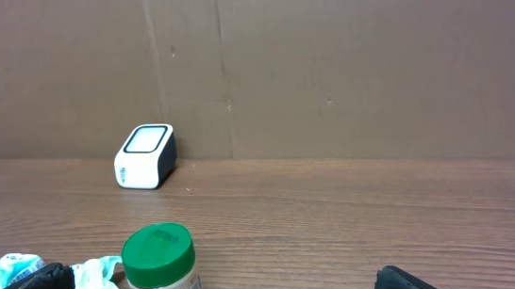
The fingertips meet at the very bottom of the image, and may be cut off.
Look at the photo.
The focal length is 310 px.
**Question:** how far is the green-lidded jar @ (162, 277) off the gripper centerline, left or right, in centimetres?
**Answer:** Around 5.8 cm to the left.

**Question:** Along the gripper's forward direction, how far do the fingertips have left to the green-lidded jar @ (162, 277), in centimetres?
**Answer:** The green-lidded jar @ (162, 277) is 12.5 cm ahead.

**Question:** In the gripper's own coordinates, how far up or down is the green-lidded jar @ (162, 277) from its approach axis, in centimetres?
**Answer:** Move the gripper 12.0 cm down.

